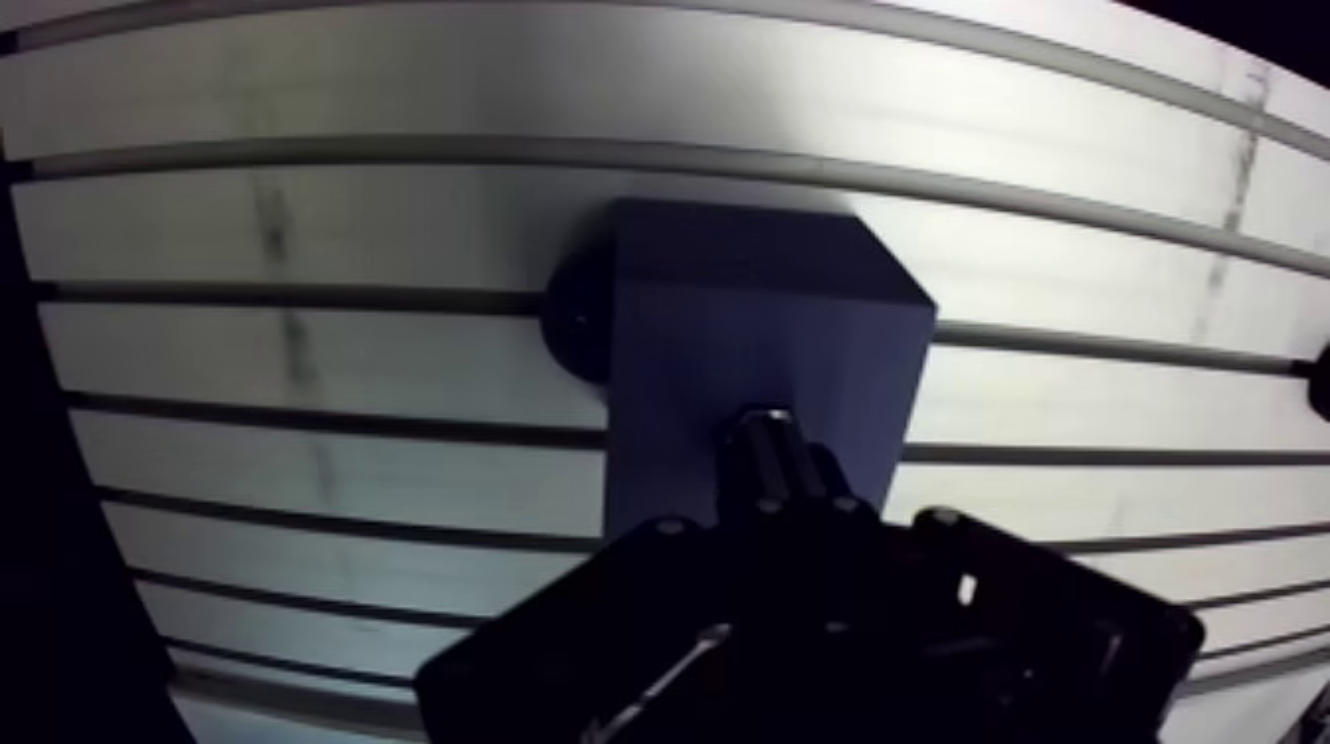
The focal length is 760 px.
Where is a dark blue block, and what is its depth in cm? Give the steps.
Pixel: (772, 313)
Opposite edges: (613, 367), (919, 374)
Apparent size = √((919 - 613)² + (374 - 367)²) = 306 px
Physical size ≈ 7.3 cm
Depth = focal length · physical size / apparent size = 760 · 7.3 / 306 = 18.1 cm
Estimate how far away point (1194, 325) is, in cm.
24.3
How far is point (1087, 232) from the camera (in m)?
0.226
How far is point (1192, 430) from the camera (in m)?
0.267
